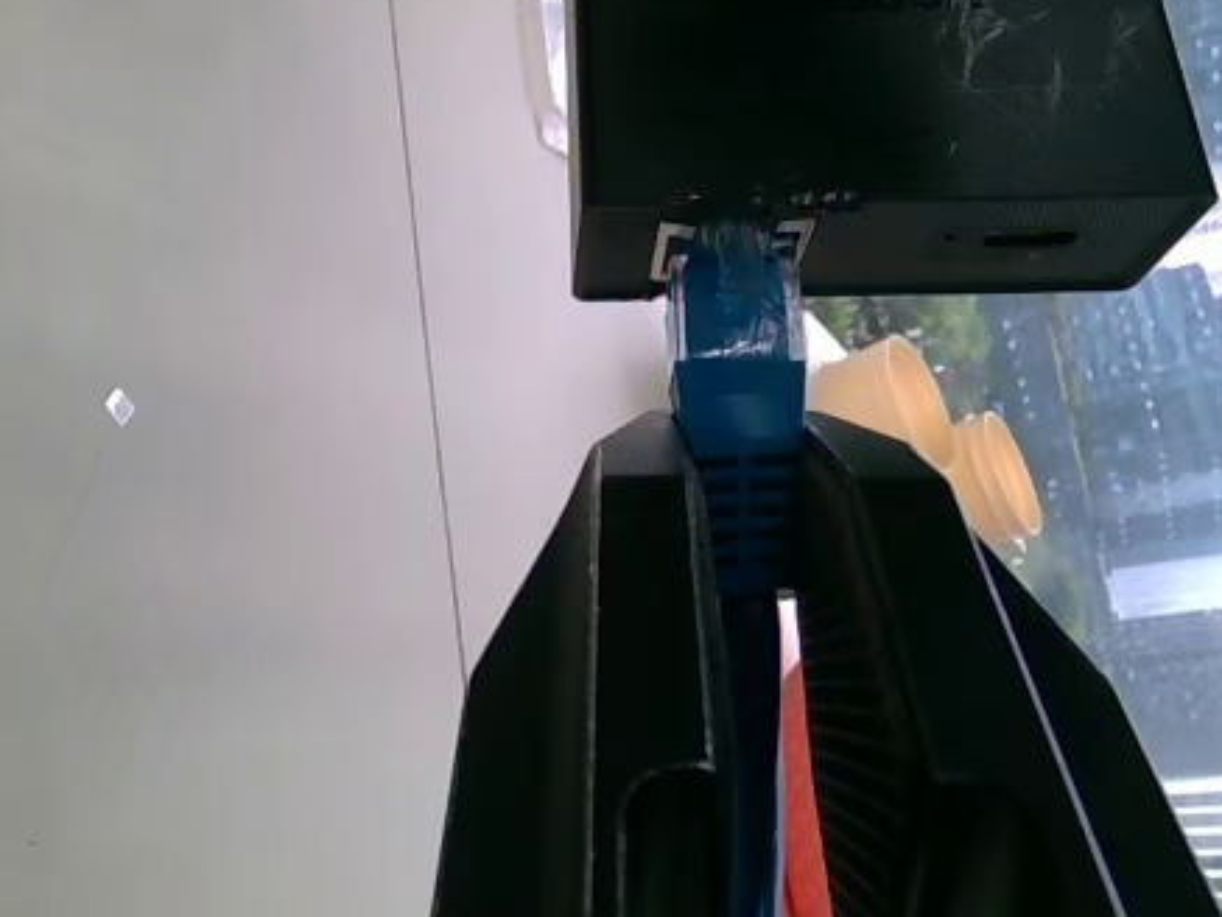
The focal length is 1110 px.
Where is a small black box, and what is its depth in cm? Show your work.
Pixel: (873, 32)
Endpoints: (572, 65), (1176, 53)
Span in pixels = sqrt((1176 - 572)**2 + (65 - 53)**2) = 604 px
Actual span ~ 5.3 cm
Distance from the camera = focal length * actual span / span in pixels = 1110 * 5.3 / 604 = 9.7 cm
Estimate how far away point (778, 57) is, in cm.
9.4
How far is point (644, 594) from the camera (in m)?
0.069
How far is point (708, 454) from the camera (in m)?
0.090
